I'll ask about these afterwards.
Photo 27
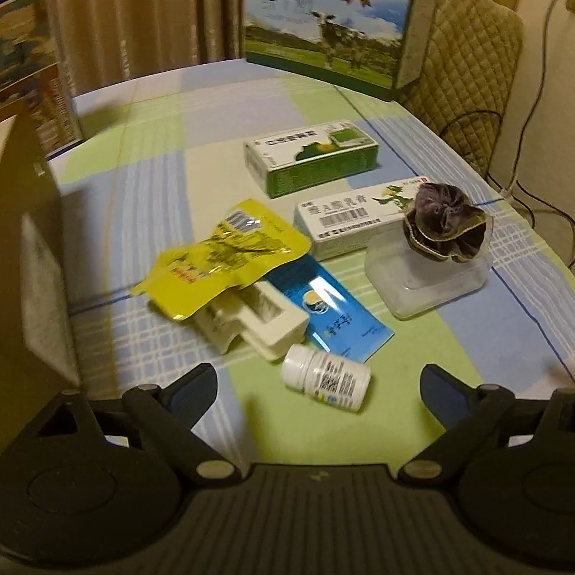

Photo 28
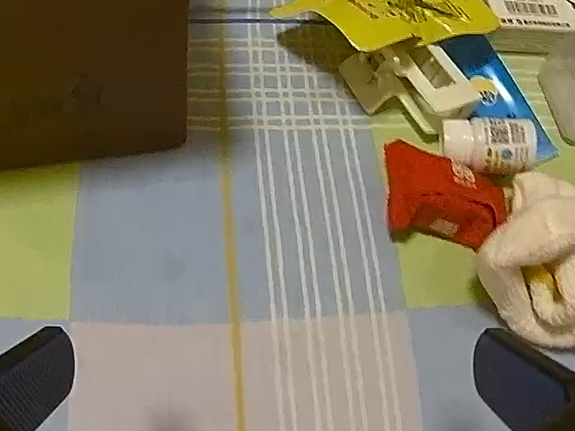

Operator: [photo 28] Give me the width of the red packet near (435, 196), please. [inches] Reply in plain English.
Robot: Looks like 1.5 inches.
